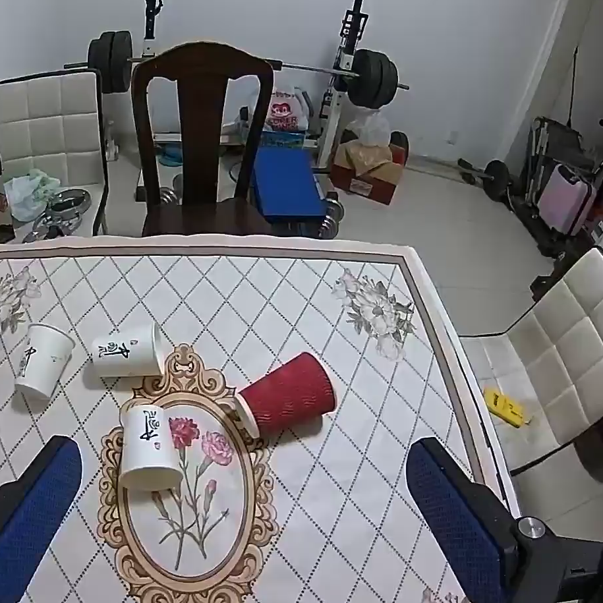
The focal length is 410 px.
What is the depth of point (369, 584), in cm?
40.5
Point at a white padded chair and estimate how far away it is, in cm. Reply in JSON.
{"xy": [575, 353], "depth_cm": 82.4}
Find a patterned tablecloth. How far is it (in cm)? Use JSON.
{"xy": [312, 537], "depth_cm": 44.1}
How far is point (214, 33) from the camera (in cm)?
176.3
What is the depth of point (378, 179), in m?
2.062
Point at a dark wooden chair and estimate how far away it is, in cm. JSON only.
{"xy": [203, 141], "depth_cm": 117.2}
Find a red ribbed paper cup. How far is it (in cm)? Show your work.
Pixel: (290, 393)
Edges: (240, 422), (328, 376)
Size in pixels = sqrt((328 - 240)^2 + (422 - 376)^2) = 99 px
Real size: about 12.1 cm
Distance = focal length * real size / size in pixels = 410 * 12.1 / 99 = 50.1 cm
